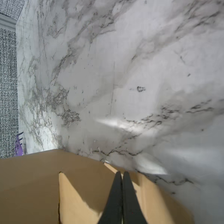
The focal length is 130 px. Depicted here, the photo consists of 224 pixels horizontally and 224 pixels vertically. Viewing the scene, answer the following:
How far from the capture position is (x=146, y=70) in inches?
4.08

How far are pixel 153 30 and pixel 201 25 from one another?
0.035 m

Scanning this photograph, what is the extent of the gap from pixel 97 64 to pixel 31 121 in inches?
14.24

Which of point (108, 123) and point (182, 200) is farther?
point (108, 123)

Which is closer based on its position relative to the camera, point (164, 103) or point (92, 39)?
point (164, 103)

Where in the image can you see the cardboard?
(7, 190)

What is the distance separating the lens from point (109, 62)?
0.138 m

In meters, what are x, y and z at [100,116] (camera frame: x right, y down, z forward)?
(-0.014, 0.005, 0.156)

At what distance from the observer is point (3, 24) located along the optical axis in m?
0.588

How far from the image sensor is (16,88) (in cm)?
65.2

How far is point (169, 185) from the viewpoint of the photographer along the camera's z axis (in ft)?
0.310

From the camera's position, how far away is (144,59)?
0.105 meters

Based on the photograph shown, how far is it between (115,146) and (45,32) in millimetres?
297

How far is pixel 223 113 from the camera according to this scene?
0.220 feet

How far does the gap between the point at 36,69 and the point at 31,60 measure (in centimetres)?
5.3

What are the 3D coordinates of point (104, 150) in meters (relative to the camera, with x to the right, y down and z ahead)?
(-0.009, 0.043, 0.153)

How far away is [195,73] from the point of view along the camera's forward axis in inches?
3.02

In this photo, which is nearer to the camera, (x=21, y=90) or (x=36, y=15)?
(x=36, y=15)
